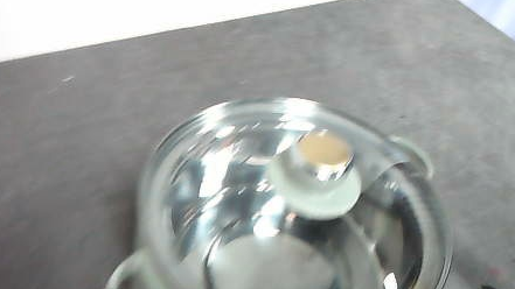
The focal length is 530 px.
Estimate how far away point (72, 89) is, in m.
0.64
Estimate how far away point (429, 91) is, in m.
0.80
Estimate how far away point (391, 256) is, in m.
0.47
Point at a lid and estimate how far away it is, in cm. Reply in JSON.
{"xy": [294, 228], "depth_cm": 52.7}
